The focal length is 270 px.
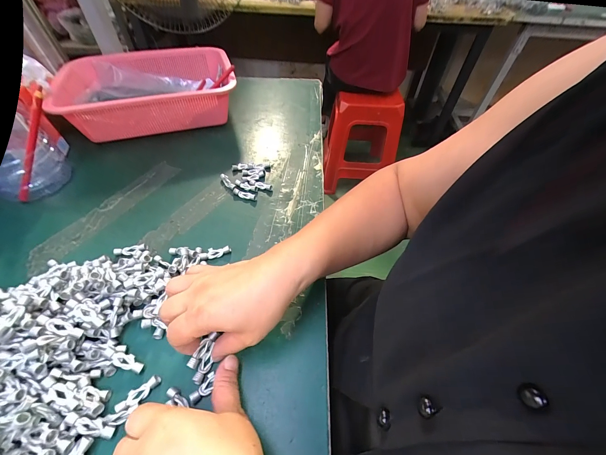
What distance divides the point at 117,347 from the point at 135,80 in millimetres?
520

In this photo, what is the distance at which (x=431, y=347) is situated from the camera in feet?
0.538

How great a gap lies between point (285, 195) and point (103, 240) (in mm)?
252

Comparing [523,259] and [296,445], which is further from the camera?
[296,445]

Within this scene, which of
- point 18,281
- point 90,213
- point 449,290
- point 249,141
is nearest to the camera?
point 449,290

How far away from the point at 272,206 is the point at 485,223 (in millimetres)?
277

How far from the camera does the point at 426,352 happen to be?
0.540ft

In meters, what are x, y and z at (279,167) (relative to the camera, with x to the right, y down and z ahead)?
(-0.041, -0.103, 0.455)

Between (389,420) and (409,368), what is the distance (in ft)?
0.122

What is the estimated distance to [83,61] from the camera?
1.658 ft

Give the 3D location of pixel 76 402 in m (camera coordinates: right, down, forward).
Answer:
(-0.191, 0.147, 0.225)

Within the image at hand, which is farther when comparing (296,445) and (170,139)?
(170,139)

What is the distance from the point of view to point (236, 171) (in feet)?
1.443

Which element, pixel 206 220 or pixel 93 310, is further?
pixel 206 220

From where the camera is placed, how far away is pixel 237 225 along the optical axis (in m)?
0.367

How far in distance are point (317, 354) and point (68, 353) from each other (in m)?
0.230

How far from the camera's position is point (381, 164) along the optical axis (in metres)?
1.412

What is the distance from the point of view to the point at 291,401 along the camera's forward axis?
9.43 inches

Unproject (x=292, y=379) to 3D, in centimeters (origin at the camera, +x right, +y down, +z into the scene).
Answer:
(-1.0, 14.4, 25.2)

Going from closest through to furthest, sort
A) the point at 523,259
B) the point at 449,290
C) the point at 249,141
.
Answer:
the point at 523,259
the point at 449,290
the point at 249,141

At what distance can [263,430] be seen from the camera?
22.7 cm

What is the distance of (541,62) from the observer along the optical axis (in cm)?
151.6

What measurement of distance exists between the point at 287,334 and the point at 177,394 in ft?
0.362
